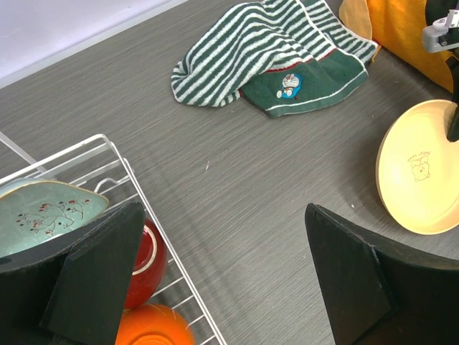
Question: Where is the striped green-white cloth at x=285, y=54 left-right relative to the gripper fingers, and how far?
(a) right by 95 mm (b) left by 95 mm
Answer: a

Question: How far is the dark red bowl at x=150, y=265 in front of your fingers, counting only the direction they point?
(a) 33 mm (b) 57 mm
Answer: a

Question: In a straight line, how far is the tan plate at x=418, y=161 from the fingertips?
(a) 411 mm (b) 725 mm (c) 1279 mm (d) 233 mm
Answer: a

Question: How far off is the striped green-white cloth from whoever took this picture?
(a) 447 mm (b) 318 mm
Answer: a

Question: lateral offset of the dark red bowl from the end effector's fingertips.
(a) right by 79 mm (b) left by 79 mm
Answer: b

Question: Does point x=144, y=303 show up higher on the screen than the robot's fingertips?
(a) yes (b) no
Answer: b

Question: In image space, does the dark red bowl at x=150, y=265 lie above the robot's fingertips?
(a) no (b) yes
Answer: a

